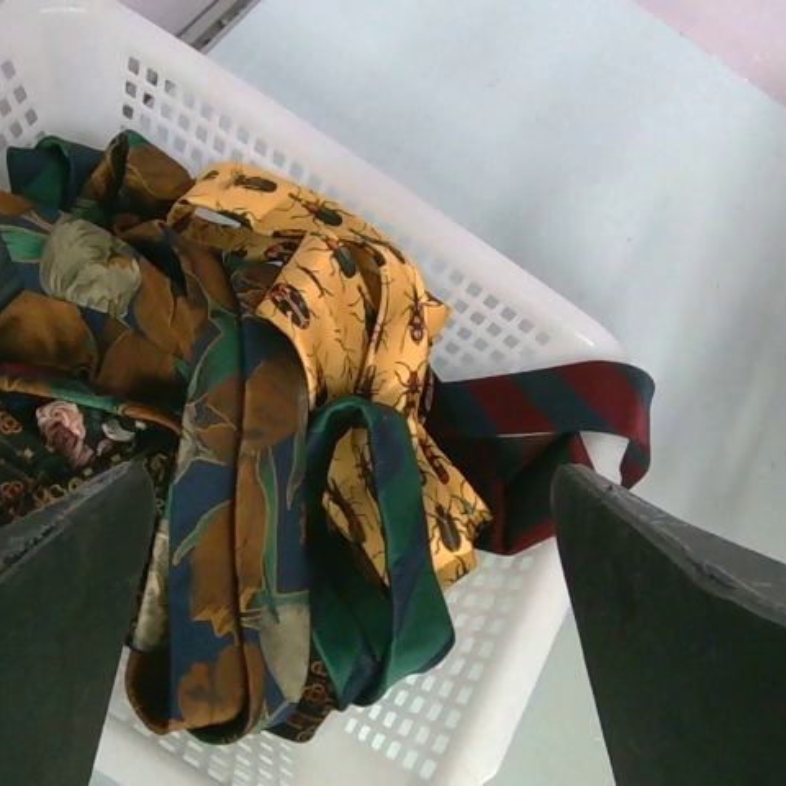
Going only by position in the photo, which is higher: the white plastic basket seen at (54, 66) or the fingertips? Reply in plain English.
The white plastic basket seen at (54, 66) is higher in the photo.
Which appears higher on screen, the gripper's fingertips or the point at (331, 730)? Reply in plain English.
In the shot, the gripper's fingertips appear higher than the point at (331, 730).
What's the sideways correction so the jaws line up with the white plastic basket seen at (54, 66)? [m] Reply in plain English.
Seen from the wrist camera, the white plastic basket seen at (54, 66) is offset from the fingertips by 0.140 m left.
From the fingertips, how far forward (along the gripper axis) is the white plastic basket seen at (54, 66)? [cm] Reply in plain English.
The approach depth from the fingertips to the white plastic basket seen at (54, 66) is about 25.1 cm.
